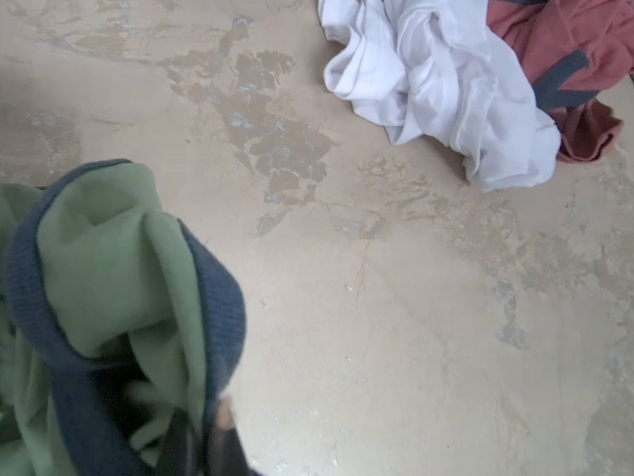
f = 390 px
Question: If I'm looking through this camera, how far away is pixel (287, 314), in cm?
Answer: 32.4 cm.

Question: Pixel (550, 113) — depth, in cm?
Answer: 49.0 cm.

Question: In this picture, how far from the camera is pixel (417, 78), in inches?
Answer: 14.8 in.

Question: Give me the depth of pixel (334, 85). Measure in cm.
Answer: 35.6 cm.

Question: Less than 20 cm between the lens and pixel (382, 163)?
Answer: No.

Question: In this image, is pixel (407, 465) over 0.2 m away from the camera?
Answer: Yes.

